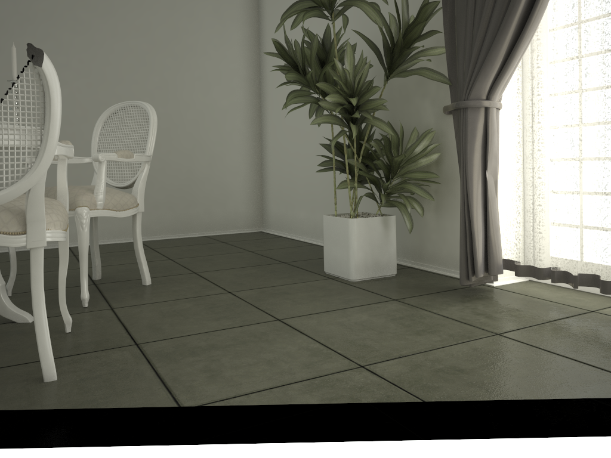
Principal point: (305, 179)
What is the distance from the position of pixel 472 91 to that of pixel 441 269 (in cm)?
116

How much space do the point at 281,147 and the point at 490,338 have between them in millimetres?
3316

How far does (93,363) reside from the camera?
176 centimetres

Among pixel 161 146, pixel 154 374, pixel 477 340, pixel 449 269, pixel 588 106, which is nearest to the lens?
pixel 154 374

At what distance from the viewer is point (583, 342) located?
187cm

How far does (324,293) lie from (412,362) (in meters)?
0.99

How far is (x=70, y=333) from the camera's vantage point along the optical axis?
82.8 inches

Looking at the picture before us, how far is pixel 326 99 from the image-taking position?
2717 mm

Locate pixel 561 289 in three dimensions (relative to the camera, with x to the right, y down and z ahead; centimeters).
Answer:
(130, 56, 267)

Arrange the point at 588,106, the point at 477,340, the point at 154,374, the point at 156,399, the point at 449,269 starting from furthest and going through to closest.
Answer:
the point at 449,269, the point at 588,106, the point at 477,340, the point at 154,374, the point at 156,399

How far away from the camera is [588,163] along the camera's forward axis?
89.4 inches

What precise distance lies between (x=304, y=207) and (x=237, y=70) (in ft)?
5.37

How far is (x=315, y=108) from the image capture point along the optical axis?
356cm

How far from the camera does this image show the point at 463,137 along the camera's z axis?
98.6 inches

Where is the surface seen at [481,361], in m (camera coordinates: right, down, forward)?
(0.57, 0.59, 1.71)

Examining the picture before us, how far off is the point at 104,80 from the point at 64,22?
564 mm

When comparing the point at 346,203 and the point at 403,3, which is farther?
the point at 346,203

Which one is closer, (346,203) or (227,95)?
(346,203)

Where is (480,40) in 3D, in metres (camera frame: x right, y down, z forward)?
(0.81, -0.64, 2.43)

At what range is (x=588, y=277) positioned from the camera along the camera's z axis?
7.50 ft

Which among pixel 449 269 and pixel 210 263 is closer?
pixel 449 269

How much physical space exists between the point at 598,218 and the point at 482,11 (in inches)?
42.0

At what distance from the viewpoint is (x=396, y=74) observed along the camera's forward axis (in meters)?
2.90
